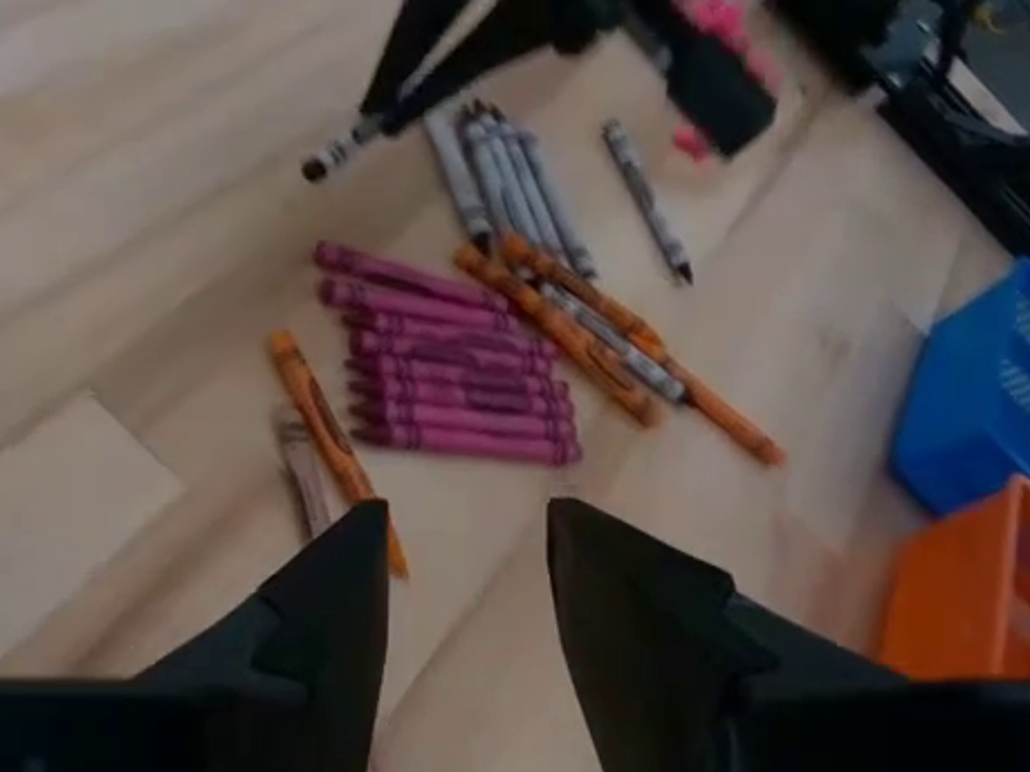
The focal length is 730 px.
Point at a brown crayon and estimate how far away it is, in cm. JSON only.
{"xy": [598, 360], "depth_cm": 30.0}
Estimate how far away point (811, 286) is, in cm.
40.4
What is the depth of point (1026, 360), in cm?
42.1
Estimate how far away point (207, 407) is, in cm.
23.2
